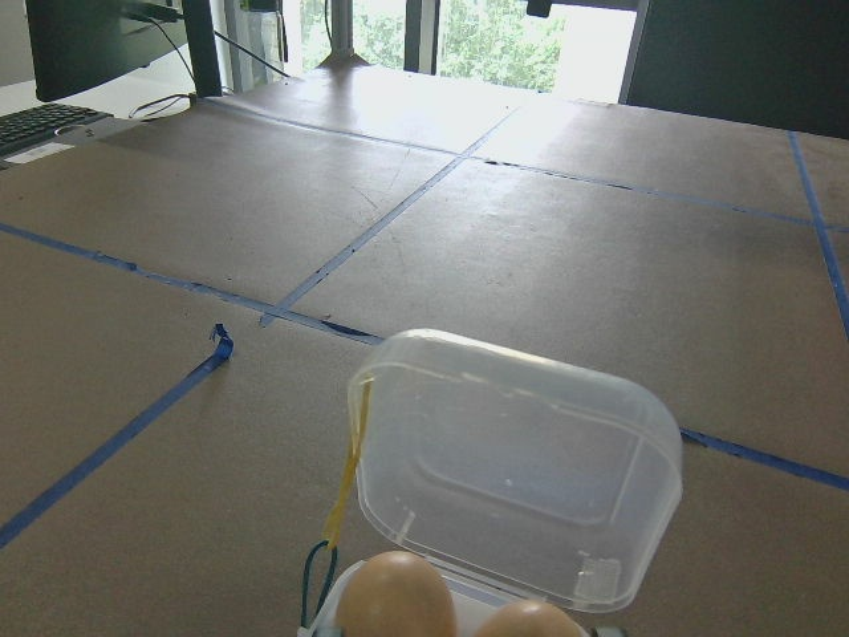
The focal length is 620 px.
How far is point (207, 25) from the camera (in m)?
0.890
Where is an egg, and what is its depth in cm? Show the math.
Pixel: (395, 596)
Endpoints: (341, 593), (450, 593)
Span in pixels = 450 − 341 = 109 px
True span ≈ 3.6 cm
Distance = focal length × true span / span in pixels = 620 × 3.6 / 109 = 20.5 cm
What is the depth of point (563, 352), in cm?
43.5
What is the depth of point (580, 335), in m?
0.453
